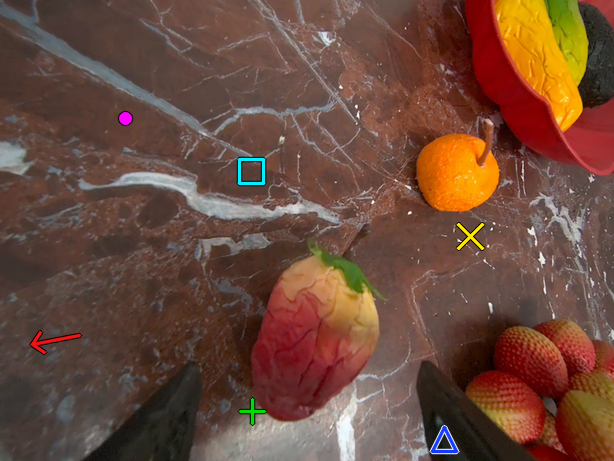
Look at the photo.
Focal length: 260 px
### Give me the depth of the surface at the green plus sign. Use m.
0.126 meters

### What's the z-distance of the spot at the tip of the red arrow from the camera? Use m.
0.100 meters

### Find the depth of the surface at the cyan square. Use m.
0.142 meters

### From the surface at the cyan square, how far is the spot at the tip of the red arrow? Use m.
0.111 meters

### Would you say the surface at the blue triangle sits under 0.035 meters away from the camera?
no

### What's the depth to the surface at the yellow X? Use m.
0.199 meters

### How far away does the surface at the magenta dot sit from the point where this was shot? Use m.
0.122 meters

